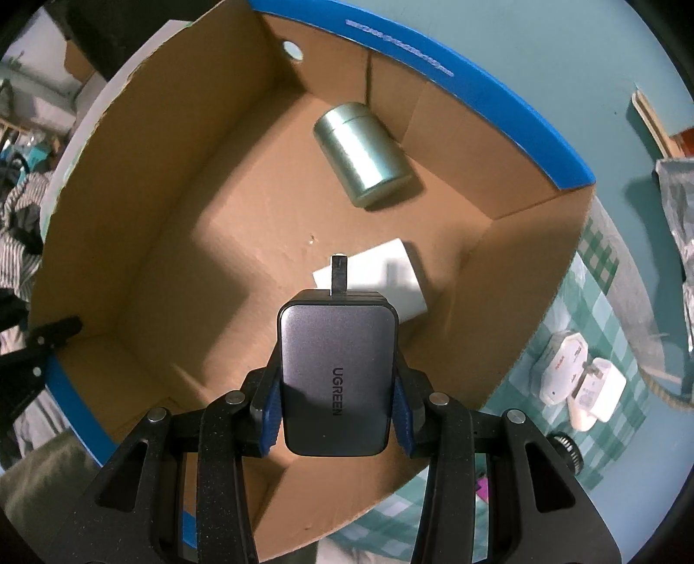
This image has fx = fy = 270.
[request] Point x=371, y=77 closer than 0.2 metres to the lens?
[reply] yes
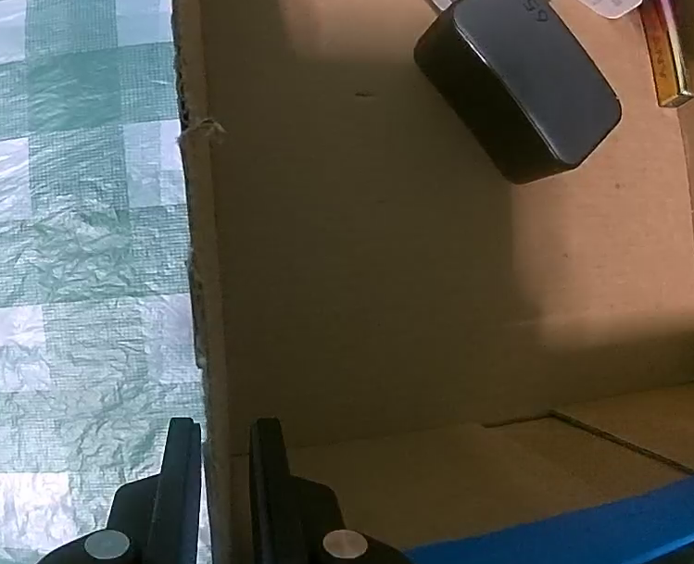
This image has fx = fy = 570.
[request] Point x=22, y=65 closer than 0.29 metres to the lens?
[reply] yes
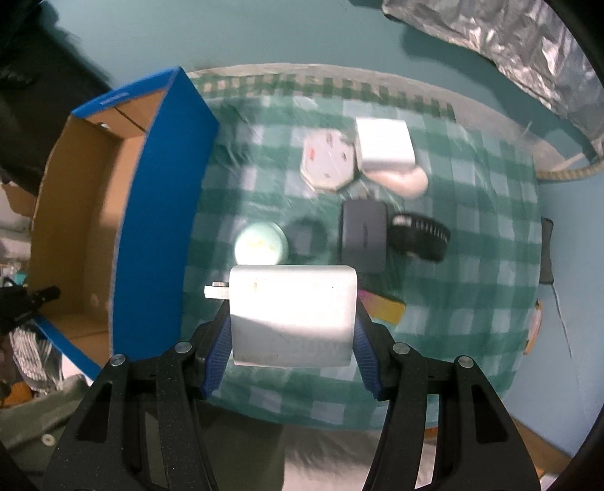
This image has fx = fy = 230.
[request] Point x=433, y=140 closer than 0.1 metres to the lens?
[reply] no
